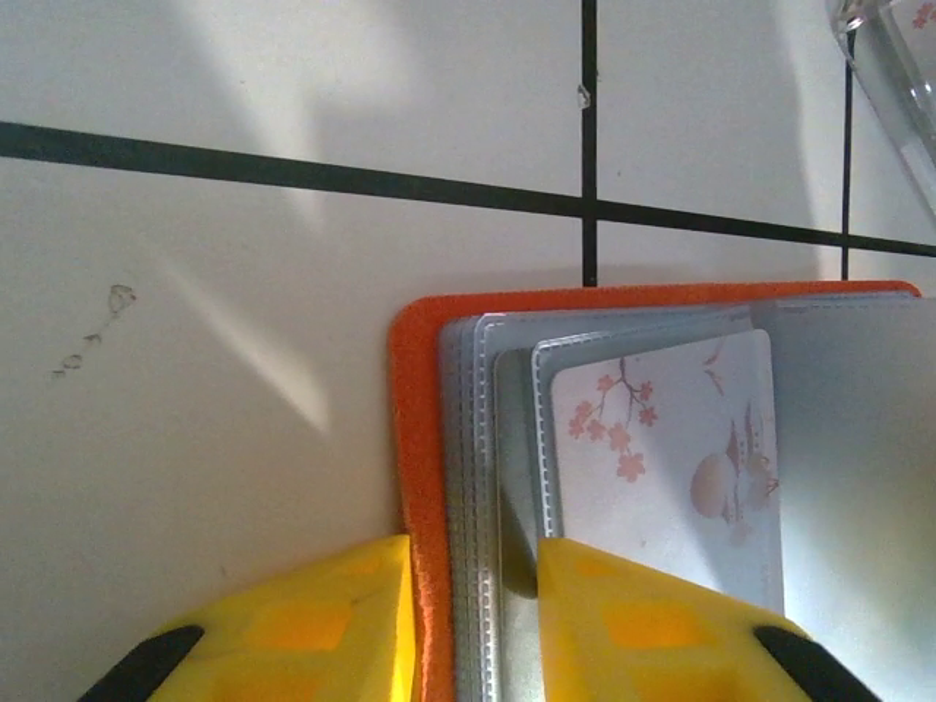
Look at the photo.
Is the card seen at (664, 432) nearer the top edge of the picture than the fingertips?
yes
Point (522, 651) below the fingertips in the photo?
yes
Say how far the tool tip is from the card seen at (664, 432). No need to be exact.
5cm
